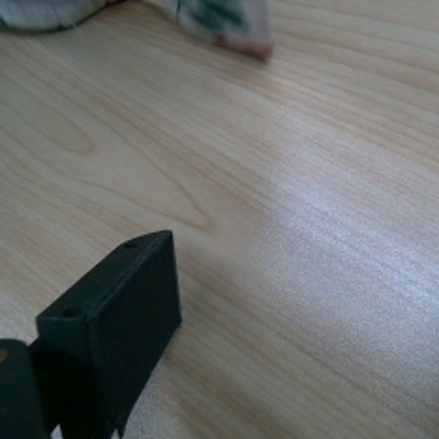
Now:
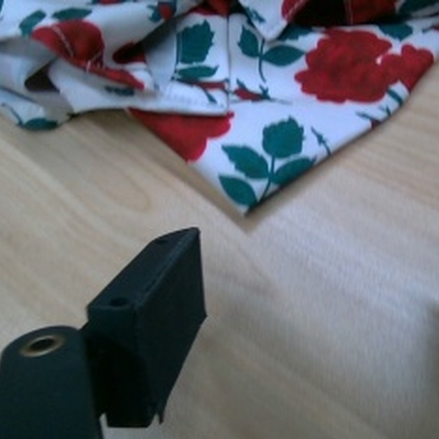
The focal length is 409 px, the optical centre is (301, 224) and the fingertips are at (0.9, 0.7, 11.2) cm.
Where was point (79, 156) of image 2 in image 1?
[23, 104]
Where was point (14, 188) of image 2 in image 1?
out of view
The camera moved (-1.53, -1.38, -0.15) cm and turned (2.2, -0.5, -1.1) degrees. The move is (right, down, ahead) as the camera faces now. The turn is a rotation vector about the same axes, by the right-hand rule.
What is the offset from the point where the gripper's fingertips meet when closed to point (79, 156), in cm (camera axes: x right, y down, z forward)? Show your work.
Same point in image 1: (23, 104)
Lens distortion: small
Corrected for the turn = (23, 104) rotated by (-2.2, 0.5, 1.1) degrees = (33, 116)
Parallax in x = 33 - 79 = -46 px
Pixels from centre = 33 - 301 = -268 px
Depth = (focal length · move right - pixels from centre · move ahead) / parallax = (409 · (-1.53) - (-268) · (-0.15)) / (-46) = (-625.77 - 40.2) / (-46) = -665.97 / (-46) = 14.5 cm
Right of the camera = (x - centre x) · depth / focal length = (79 - 301) · 14.5 / 409 = -7.9 cm
Down from the camera = (y - centre y) · depth / focal length = (156 - 224) · 14.5 / 409 = -2.4 cm
Offset = (right, down, depth) - fingertips = (-7.9, -2.4, 14.5) - (0.9, 0.7, 11.2) = (-8.8, -3.1, 3.3) cm
Between the fingers? no
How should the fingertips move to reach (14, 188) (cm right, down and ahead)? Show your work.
Same point in image 1: out of view, so can't triangulate
Estimated depth ≈ 13.4 cm
Right of the camera = (x - centre x) · depth / focal length = (14 - 301) · 13.4 / 409 = -9.4 cm
Down from the camera = (y - centre y) · depth / focal length = (188 - 224) · 13.4 / 409 = -1.2 cm
Offset = (right, down, depth) - fingertips = (-9.4, -1.2, 13.4) - (0.9, 0.7, 11.2) = (-10.3, -1.9, 2.2) cm
Between the fingers? no
